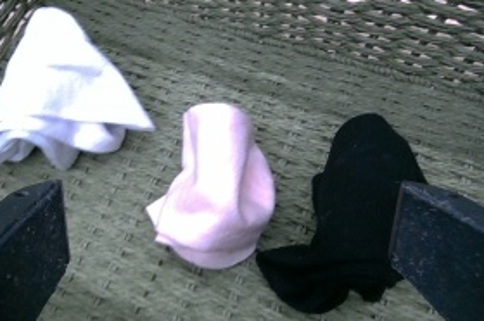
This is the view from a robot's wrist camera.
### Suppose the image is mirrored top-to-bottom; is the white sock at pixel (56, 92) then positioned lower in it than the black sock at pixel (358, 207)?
yes

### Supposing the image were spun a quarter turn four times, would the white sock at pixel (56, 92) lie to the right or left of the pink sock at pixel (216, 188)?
left

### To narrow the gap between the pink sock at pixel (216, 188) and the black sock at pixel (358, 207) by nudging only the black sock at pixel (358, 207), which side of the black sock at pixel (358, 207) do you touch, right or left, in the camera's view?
right

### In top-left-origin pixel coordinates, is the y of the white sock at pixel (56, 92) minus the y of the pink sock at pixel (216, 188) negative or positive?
negative

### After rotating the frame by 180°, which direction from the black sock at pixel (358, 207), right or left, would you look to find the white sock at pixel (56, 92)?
right

